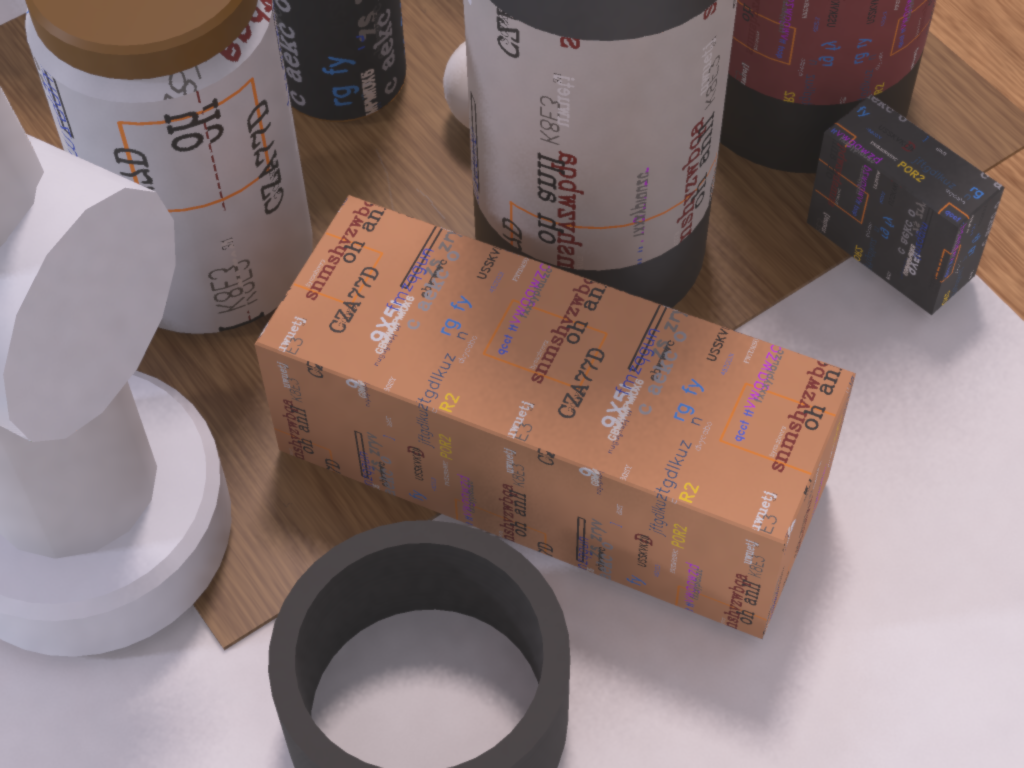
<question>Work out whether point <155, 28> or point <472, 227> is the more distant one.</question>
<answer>point <472, 227></answer>
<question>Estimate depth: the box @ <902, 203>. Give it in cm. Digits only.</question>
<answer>65.3</answer>
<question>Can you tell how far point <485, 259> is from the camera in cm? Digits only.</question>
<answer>61.4</answer>
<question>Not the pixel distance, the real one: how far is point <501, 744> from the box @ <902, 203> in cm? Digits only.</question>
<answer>24.7</answer>
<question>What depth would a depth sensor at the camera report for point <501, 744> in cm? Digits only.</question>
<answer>54.5</answer>
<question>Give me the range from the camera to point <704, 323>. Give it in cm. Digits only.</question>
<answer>59.8</answer>
